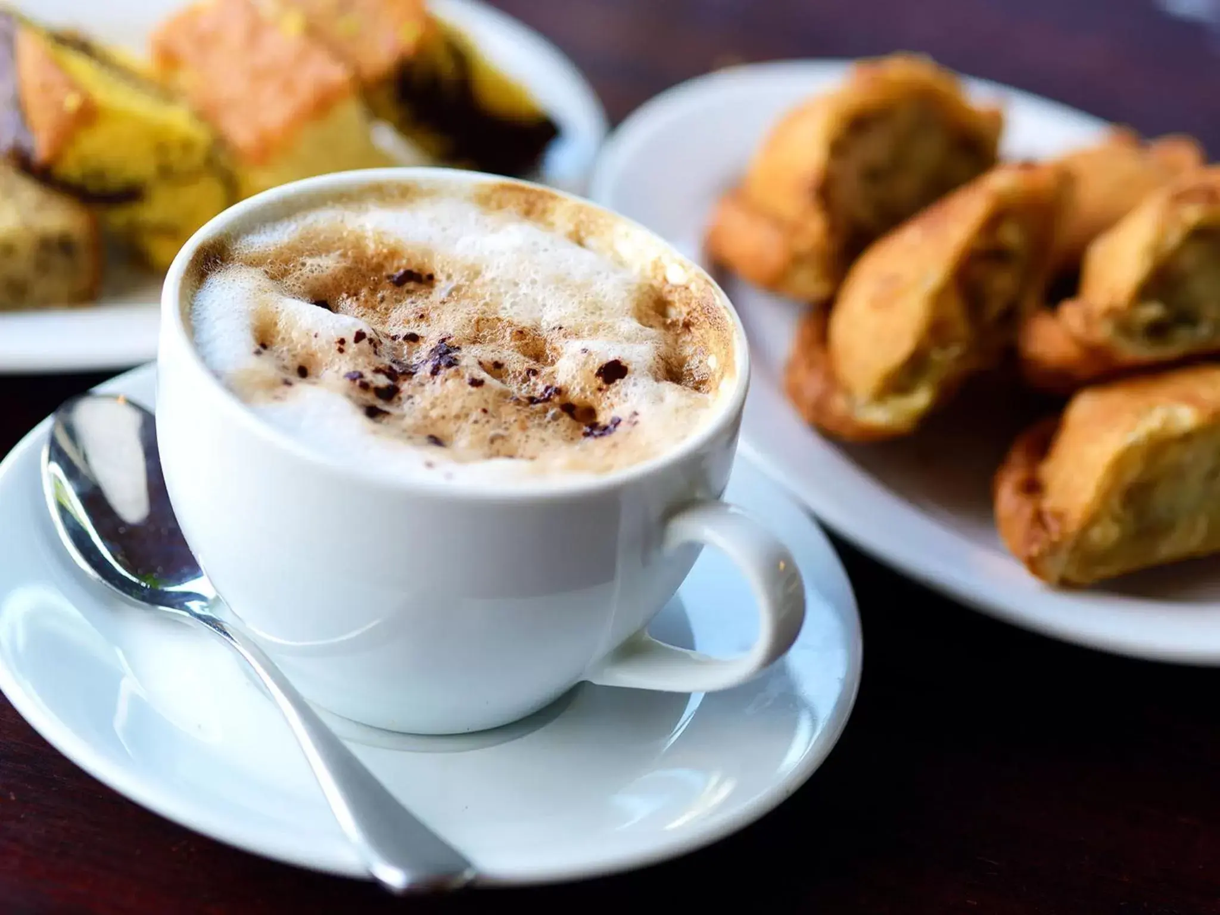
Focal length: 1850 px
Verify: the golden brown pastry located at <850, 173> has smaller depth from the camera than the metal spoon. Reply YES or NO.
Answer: NO
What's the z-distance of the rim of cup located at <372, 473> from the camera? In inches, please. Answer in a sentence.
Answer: The z-distance from the camera to the rim of cup located at <372, 473> is 10.5 inches.
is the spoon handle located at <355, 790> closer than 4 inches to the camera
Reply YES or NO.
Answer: NO
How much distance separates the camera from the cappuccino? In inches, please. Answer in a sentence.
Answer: Seen from the camera, the cappuccino lies at a depth of 12.1 inches.
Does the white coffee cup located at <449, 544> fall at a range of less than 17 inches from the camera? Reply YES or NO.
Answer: YES
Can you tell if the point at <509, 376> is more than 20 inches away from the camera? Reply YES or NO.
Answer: NO
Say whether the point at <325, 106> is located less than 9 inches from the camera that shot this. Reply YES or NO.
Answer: NO
